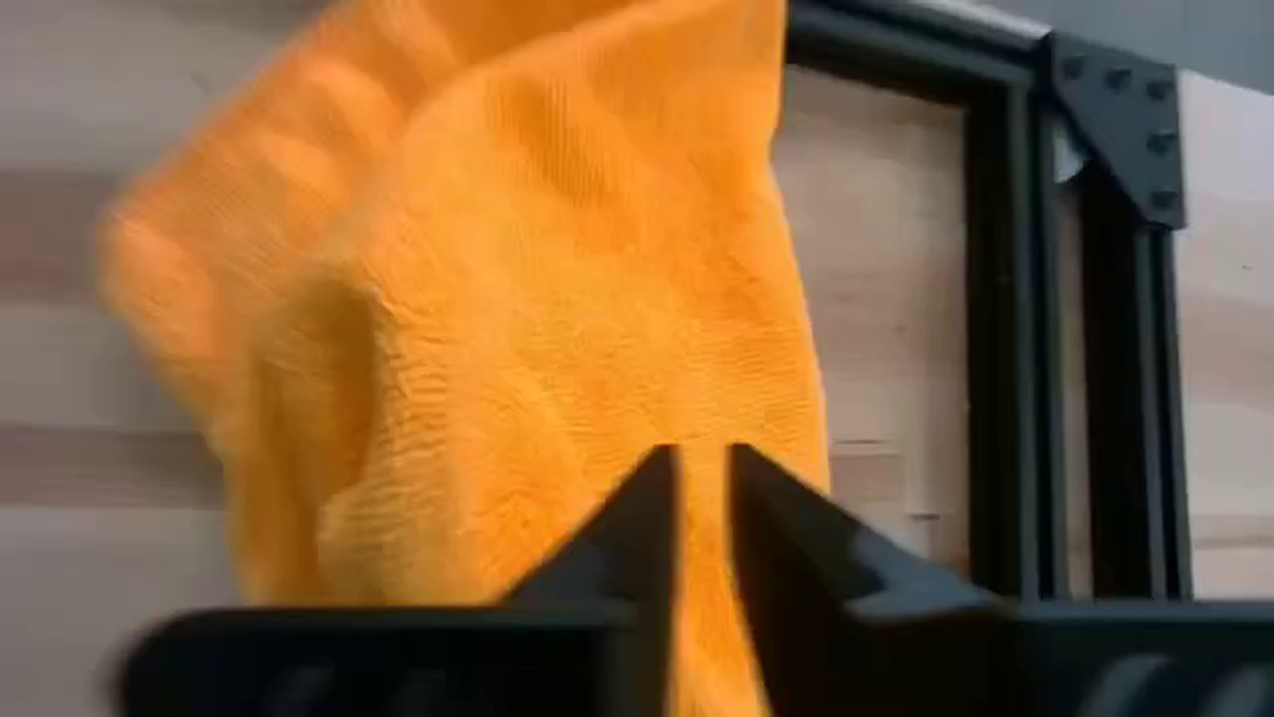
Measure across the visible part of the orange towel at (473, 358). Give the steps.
Physical size ~ 16.1 cm
Opposite edges: (156, 358), (813, 358)
Size in pixels = 813 - 156 = 657 px
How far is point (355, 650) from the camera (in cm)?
3.5
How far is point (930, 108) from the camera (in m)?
0.231
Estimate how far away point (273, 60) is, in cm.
16.5
